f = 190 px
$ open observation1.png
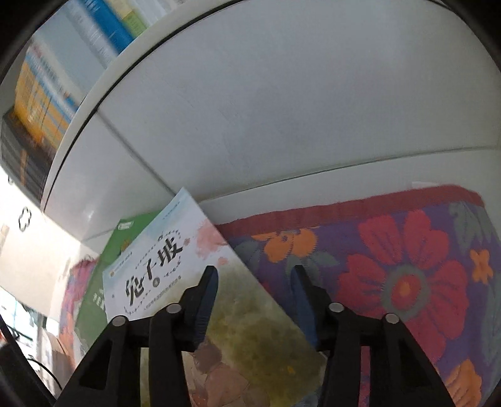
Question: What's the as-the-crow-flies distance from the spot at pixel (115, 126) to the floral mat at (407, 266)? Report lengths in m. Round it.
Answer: 0.27

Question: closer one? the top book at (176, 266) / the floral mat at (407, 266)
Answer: floral mat

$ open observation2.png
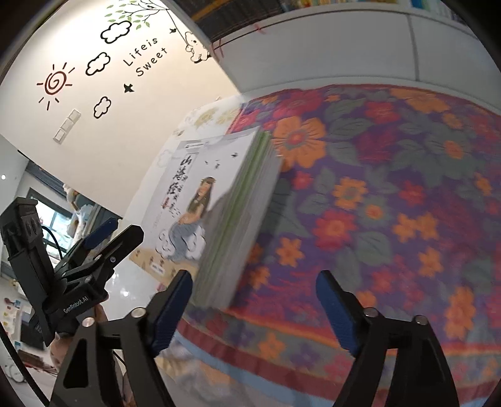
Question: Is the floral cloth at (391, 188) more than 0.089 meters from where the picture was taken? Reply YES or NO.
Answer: YES.

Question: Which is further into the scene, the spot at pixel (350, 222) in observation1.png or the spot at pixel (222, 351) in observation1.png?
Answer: spot at pixel (350, 222) in observation1.png

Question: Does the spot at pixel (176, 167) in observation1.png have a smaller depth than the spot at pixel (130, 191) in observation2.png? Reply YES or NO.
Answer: YES.

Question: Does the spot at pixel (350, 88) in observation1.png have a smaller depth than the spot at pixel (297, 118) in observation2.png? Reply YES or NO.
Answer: YES.

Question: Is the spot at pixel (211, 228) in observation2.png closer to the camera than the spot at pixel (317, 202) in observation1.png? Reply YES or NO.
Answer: NO.

